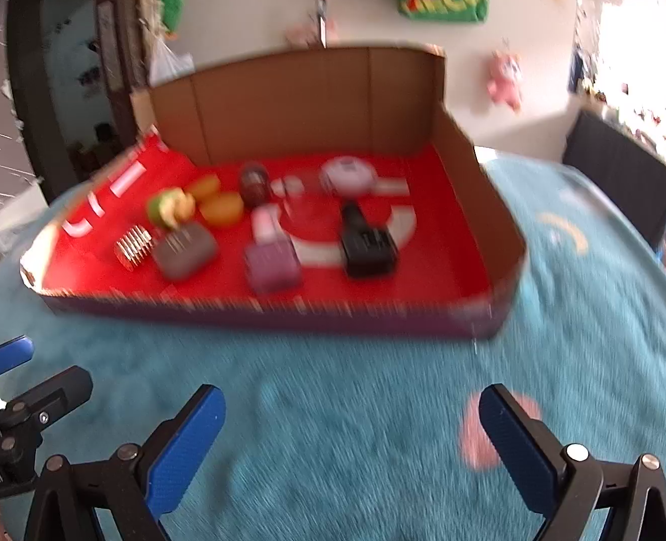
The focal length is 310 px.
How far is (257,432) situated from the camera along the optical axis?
0.131 meters

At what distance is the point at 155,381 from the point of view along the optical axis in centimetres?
15.2

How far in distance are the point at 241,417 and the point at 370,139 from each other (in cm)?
30.9

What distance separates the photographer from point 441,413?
0.430 feet

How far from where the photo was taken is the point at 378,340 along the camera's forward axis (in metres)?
0.167

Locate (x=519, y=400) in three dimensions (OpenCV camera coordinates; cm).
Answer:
(9.7, 6.6, 12.9)

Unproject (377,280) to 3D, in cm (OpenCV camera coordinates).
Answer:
(2.8, 0.7, 19.6)

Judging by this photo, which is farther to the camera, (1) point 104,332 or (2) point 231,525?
(1) point 104,332

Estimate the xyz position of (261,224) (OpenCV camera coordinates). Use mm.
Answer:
(-53, -34, 222)

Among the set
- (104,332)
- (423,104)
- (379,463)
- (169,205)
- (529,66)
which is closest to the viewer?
(379,463)

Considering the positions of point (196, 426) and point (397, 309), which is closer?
point (196, 426)

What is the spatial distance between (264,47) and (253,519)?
134.8cm

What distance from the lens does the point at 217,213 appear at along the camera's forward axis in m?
0.239

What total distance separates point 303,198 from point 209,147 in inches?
6.97

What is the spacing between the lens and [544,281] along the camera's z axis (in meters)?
0.190

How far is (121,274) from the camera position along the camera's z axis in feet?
0.725

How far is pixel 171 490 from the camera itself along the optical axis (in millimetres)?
60

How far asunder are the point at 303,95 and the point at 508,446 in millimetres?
351

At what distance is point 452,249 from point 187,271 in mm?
187

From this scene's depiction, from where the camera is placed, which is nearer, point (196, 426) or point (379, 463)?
point (196, 426)

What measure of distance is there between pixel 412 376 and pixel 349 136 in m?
0.280

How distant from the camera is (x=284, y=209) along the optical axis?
26.8 cm

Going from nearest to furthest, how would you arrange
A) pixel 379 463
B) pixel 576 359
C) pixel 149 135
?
1. pixel 379 463
2. pixel 576 359
3. pixel 149 135
